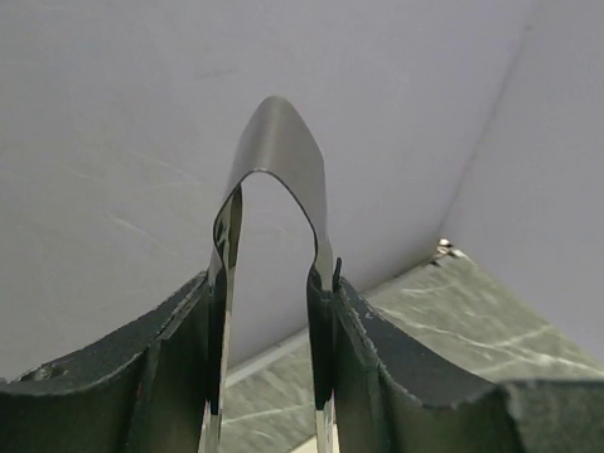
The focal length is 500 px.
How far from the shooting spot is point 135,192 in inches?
10.75

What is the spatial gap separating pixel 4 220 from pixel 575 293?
1.567 feet

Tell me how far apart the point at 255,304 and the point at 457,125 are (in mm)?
247

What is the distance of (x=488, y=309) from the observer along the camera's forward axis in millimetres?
501

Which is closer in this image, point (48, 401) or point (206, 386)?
point (48, 401)

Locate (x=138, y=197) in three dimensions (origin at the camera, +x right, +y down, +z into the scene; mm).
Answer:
(-92, -16, 276)

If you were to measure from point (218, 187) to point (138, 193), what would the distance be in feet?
0.177

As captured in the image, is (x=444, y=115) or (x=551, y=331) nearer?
(x=444, y=115)

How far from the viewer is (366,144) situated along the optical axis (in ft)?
1.257

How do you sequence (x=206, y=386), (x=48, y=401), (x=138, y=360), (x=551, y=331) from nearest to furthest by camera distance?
(x=48, y=401) < (x=138, y=360) < (x=206, y=386) < (x=551, y=331)

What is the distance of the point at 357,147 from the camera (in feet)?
1.241

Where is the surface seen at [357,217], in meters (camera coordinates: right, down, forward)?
(0.049, -0.008, 0.439)

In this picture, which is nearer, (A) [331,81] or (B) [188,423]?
(B) [188,423]

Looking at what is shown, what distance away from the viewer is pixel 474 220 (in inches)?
21.48

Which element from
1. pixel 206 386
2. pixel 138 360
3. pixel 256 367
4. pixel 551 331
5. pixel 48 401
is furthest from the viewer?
pixel 551 331

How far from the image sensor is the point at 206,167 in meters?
0.295

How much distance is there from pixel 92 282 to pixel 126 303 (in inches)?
1.35

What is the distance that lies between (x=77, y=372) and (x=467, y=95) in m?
0.430

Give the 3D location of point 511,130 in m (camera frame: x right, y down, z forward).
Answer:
(0.203, -0.093, 0.481)

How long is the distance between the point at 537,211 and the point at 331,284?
42.1 cm

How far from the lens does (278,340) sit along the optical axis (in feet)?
1.490

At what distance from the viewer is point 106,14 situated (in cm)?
20.9

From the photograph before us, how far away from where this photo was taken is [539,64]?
1.440 feet
